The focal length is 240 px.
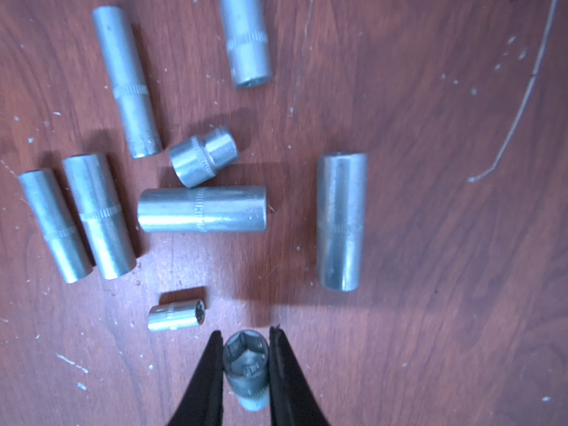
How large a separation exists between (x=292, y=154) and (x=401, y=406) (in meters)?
0.13

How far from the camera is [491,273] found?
11.0 cm

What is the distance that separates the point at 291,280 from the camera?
0.11 m

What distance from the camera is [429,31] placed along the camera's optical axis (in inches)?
3.33

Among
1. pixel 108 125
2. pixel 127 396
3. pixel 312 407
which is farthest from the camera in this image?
pixel 127 396

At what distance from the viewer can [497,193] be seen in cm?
10.0

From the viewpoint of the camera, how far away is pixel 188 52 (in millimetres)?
81

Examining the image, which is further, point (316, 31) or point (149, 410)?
point (149, 410)

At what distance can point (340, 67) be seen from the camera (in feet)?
0.28

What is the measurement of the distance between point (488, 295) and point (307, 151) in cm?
9.5

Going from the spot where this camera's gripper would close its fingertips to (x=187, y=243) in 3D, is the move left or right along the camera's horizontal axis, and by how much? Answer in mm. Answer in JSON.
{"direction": "left", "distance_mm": 30}

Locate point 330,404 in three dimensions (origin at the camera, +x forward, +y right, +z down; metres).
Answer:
(0.127, 0.023, 0.091)

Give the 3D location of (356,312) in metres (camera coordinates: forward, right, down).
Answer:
(0.113, 0.031, 0.042)

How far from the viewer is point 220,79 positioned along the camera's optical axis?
8.4 cm

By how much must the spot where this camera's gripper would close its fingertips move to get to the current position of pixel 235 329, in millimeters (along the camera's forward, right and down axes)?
(18, -11, 2)

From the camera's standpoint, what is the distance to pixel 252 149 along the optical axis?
9.1cm

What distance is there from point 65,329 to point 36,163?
0.08m

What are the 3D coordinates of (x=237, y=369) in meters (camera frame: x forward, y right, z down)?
(0.086, -0.018, 0.053)

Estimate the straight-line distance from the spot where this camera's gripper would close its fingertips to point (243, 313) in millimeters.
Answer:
18

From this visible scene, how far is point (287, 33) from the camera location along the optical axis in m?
0.08

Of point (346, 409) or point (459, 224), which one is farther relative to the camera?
point (346, 409)

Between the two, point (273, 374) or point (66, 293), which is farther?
point (66, 293)

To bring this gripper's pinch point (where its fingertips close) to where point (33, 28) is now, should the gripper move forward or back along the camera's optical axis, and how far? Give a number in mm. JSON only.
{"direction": "back", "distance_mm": 19}

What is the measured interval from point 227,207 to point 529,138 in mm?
108

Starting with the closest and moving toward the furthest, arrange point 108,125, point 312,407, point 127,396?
point 312,407, point 108,125, point 127,396

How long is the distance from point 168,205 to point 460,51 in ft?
0.36

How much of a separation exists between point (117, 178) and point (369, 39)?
0.11 metres
